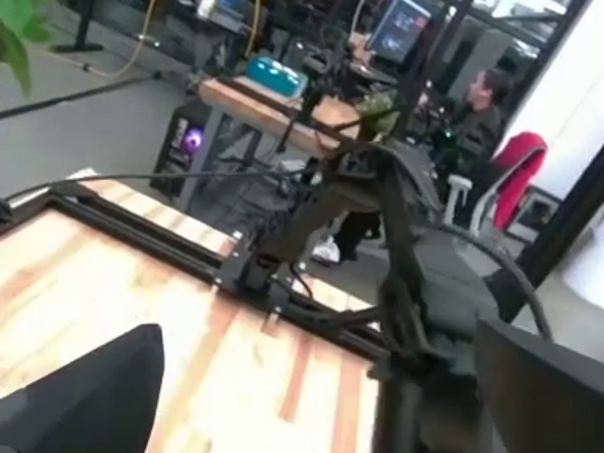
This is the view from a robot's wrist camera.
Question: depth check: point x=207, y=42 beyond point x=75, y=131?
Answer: yes

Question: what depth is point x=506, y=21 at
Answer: The depth is 4.55 metres.

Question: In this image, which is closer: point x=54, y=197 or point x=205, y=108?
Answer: It looks like point x=54, y=197 is nearer.

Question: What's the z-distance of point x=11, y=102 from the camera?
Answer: I'd say 3.15 metres.

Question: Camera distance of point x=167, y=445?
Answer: Close to 0.55 metres.

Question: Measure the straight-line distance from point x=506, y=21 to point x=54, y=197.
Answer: Somewhere around 4.60 metres.

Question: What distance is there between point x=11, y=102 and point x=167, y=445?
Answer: It's about 3.26 metres.

